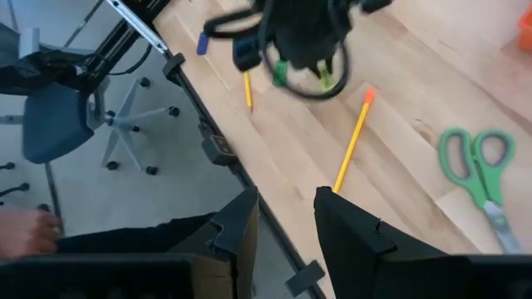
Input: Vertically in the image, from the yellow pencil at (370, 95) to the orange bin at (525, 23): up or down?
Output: up
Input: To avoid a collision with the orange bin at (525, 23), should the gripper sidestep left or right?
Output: left
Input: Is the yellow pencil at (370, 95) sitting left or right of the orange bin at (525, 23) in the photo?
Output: left
